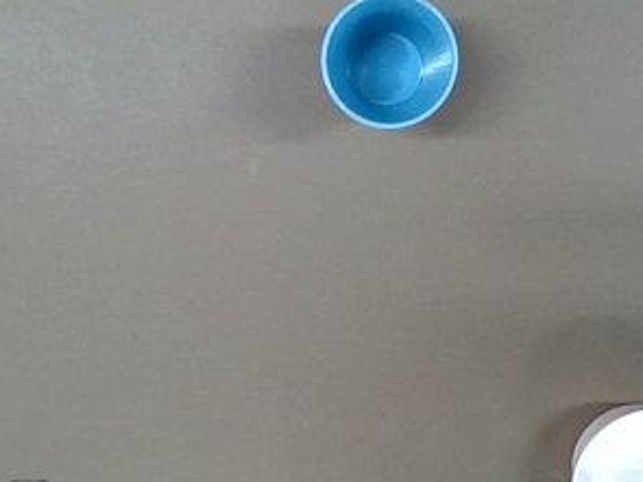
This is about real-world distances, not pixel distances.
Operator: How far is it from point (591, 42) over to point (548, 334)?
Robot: Roughly 219 mm.
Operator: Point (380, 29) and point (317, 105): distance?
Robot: I'd say 75 mm.
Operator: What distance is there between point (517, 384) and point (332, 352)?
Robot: That's roughly 144 mm.
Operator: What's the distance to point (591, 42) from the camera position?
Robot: 604 mm, roughly.
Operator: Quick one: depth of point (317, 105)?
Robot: Roughly 619 mm.
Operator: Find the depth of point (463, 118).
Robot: It's roughly 616 mm from the lens.
